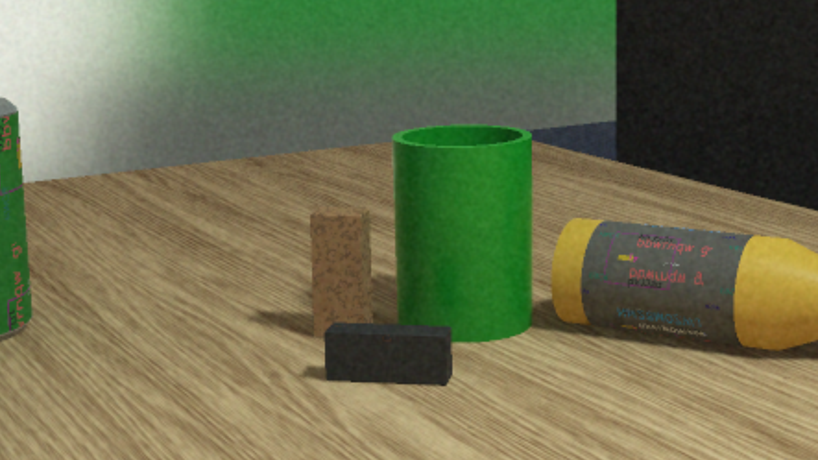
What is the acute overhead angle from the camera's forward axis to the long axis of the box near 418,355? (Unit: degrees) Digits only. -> 78
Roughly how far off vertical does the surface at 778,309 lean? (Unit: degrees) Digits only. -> 1
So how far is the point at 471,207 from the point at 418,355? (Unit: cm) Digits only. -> 8.0
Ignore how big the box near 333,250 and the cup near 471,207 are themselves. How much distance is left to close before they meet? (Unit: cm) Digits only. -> 1.2
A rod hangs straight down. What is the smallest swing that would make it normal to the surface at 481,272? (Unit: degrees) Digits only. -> 90
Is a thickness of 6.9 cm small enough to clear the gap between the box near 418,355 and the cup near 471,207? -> no
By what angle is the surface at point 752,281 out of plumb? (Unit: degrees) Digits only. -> 25
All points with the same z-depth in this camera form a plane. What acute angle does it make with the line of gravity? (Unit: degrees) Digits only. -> 13
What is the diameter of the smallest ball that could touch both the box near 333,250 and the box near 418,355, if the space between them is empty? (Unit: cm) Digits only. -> 4.6
